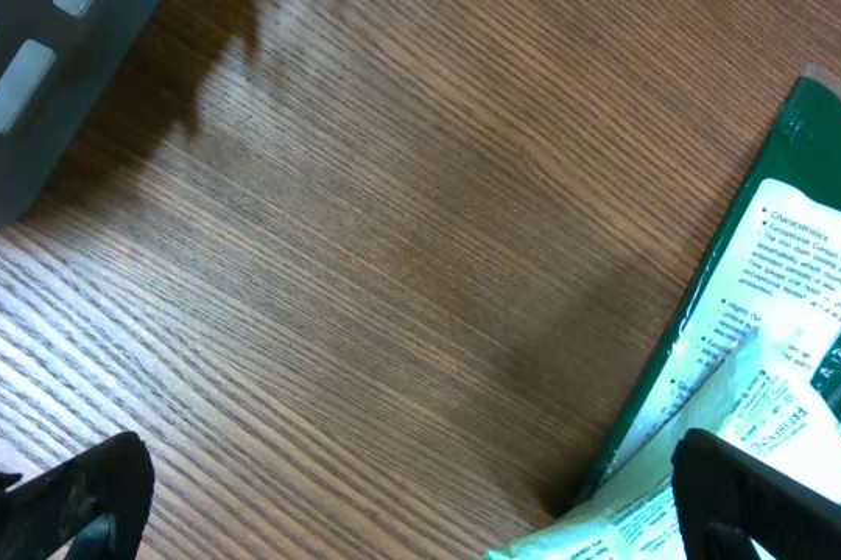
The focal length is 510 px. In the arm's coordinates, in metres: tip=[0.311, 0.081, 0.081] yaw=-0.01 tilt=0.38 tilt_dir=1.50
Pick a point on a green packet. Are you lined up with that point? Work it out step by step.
Green packet: at (816, 223)
Where the gripper would land: (407, 353)
Error right in the image ≈ 0.143 m
Error up in the image ≈ 0.048 m
Image right, in the arm's axes = (cos(yaw), sin(yaw)) = (cos(-0.01), sin(-0.01)) = (1.000, -0.010)
Image up, in the arm's axes = (-sin(yaw), cos(yaw)) = (0.010, 1.000)
Move = error right × image right + error up × image up = 0.143 × (1.000, -0.010) + 0.048 × (0.010, 1.000) = (0.143, 0.047) m
Target = tip + move = (0.311, 0.081) + (0.143, 0.047) = (0.454, 0.128) m
Length of the move = √(0.143² + 0.047²) = 0.151 m
Lined up (within 0.02 m)? 0.151 ≥ 0.02, so no
